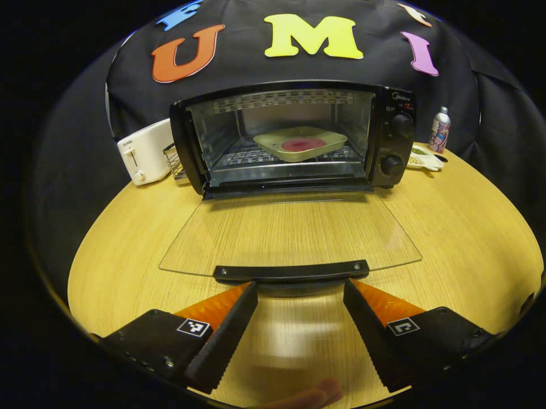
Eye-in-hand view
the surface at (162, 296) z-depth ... 16.9 centimetres
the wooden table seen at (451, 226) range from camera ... 17.0 centimetres
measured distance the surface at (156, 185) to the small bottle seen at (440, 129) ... 81.6 centimetres
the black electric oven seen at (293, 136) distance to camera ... 33.1 centimetres
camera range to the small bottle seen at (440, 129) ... 31.1 centimetres
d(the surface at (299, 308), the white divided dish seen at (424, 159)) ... 44.9 centimetres
